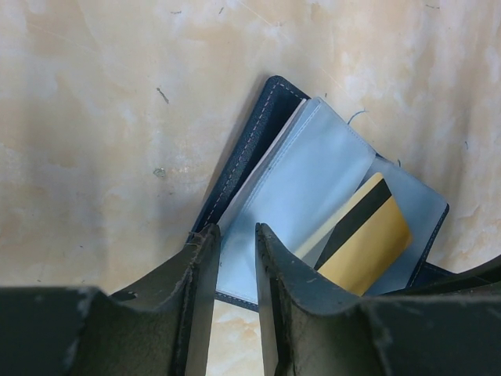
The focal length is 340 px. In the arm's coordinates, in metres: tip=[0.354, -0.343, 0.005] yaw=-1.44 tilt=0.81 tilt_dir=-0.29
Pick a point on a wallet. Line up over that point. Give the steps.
Wallet: at (311, 175)
Spot straight below the gripper: (232, 231)
Error right in the picture ≈ 0.032 m
Error up in the picture ≈ 0.024 m
Picture right, in the arm's axes = (cos(yaw), sin(yaw)) = (cos(-1.44), sin(-1.44)) = (0.130, -0.991)
Picture up, in the arm's axes = (-sin(yaw), cos(yaw)) = (0.991, 0.130)
Move = error right × picture right + error up × picture up = 0.032 × (0.130, -0.991) + 0.024 × (0.991, 0.130) = (0.028, -0.029) m
New position = tip + move = (0.354, -0.343) + (0.028, -0.029) = (0.382, -0.372) m
Distance to move = √(0.028² + (-0.029)²) = 0.040 m
Lined up before the move (within 0.02 m)? 0.040 ≥ 0.02, so no
